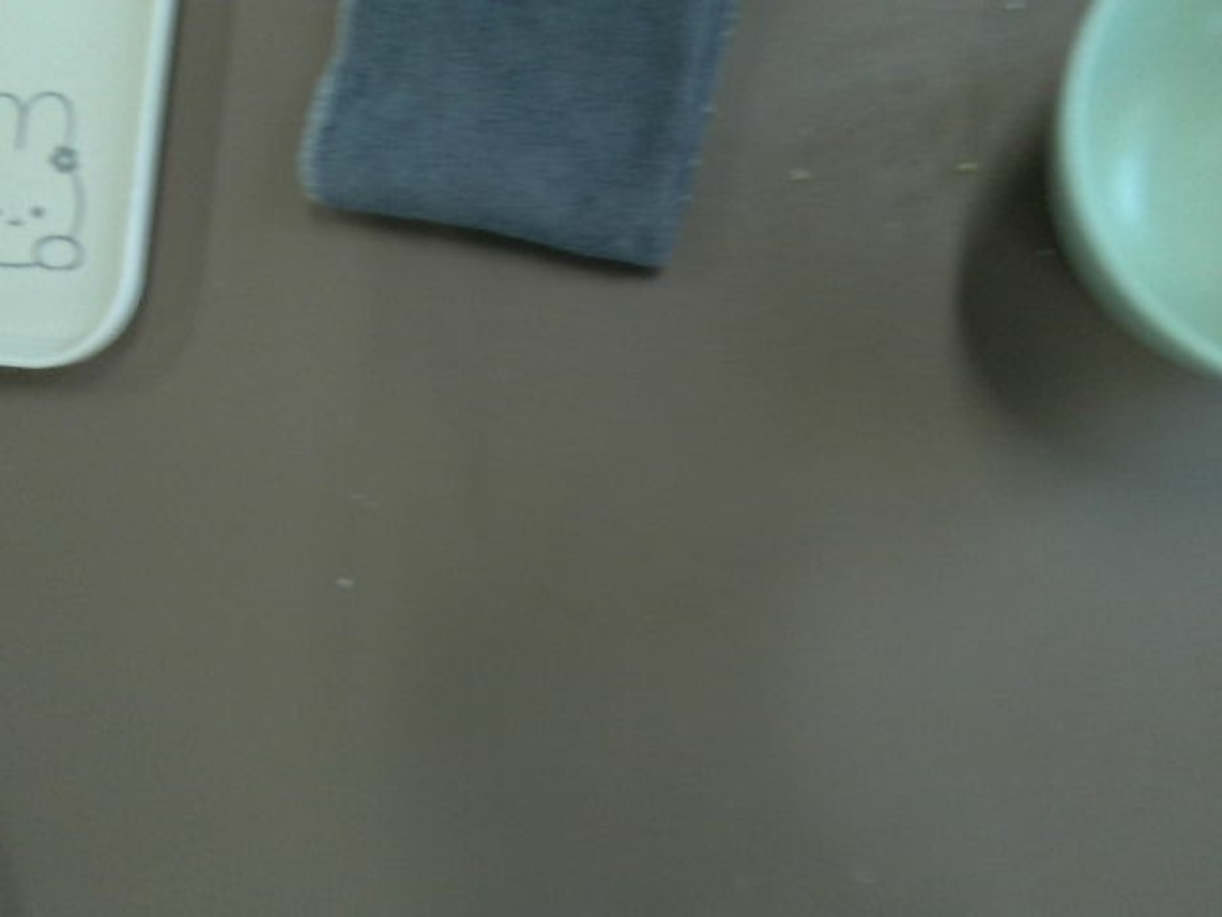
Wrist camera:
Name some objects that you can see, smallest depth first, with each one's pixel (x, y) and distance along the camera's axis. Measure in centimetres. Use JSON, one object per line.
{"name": "blue cloth", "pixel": [575, 127], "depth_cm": 27.1}
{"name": "white tray", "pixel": [83, 83], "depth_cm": 30.3}

